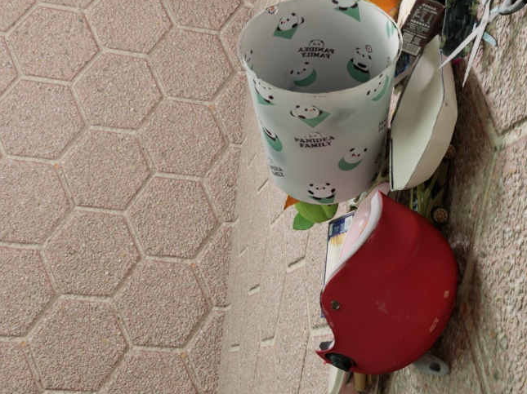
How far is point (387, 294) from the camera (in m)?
0.863
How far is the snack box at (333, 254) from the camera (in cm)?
132.4
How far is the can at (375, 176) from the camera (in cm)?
127.4
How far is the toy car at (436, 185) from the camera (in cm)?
102.2
